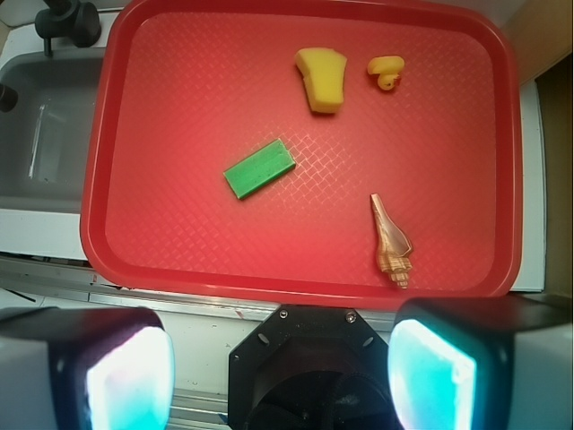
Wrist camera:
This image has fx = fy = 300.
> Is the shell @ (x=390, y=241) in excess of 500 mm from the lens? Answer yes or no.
No.
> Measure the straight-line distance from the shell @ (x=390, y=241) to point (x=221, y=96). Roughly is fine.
Best guess: 217 mm.
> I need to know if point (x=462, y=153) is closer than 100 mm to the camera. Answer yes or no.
No.
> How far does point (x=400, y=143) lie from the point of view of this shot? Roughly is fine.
Somewhere near 291 mm.
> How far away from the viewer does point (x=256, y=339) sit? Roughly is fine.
Approximately 259 mm.
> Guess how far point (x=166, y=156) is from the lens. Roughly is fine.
Roughly 293 mm.
